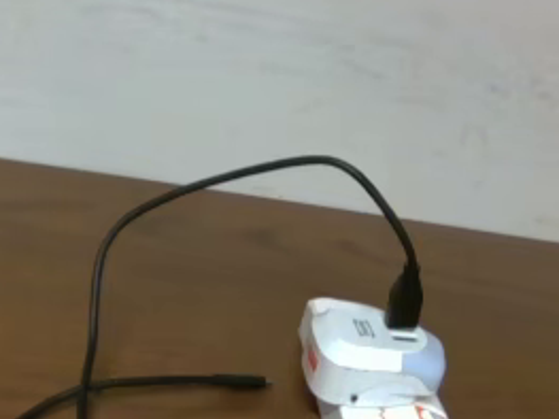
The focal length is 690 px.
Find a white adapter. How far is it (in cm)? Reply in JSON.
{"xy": [358, 347], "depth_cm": 34.5}
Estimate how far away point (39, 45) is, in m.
0.556
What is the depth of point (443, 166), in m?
0.623
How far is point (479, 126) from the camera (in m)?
0.606
